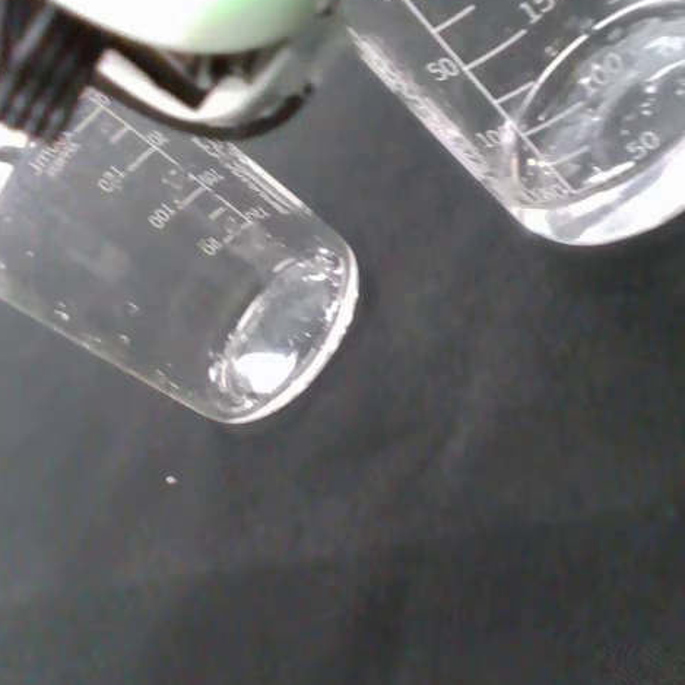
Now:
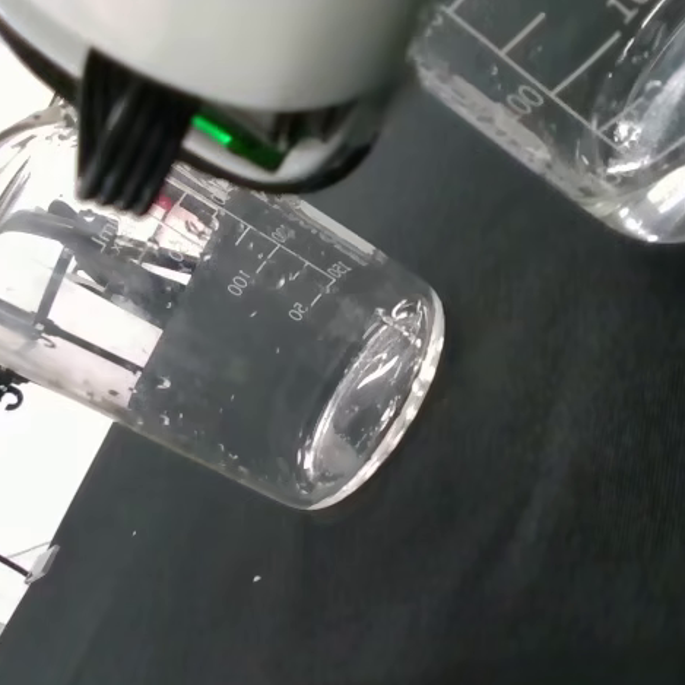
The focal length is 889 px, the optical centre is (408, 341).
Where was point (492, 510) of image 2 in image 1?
[421, 429]
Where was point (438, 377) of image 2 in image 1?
[357, 320]
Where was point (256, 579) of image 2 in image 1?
[168, 479]
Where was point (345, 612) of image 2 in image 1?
[278, 505]
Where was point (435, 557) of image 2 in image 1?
[369, 463]
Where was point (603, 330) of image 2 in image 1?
[513, 300]
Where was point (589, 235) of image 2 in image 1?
[495, 221]
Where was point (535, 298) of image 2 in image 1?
[447, 265]
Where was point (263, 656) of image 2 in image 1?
[189, 542]
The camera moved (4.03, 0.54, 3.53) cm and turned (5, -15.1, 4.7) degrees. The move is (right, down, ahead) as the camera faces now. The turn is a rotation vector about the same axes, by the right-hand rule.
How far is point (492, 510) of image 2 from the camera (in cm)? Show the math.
Same point in image 1: (421, 429)
Lens distortion: small
With the camera's turn undone = (421, 429) rotated by (-5, 15.1, -4.7) degrees = (675, 502)
Shift in x = 675 - 492 = 183 px
Pixels from centre = 675 - 408 = 267 px
Depth = (focal length * move right - pixels from centre * move ahead) / shift = (889 * 4.03 - 267 * 3.53) / 183 = (3582.67 - 942.51) / 183 = 2640.16 / 183 = 14.4 cm
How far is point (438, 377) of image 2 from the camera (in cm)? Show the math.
Same point in image 1: (357, 320)
Lens distortion: small
With the camera's turn undone = (357, 320) rotated by (-5, 15.1, -4.7) degrees = (596, 393)
Shift in x = 596 - 438 = 158 px
Pixels from centre = 596 - 408 = 188 px
Depth = (focal length * move right - pixels from centre * move ahead) / shift = (889 * 4.03 - 188 * 3.53) / 158 = (3582.67 - 663.64) / 158 = 2919.03 / 158 = 18.5 cm
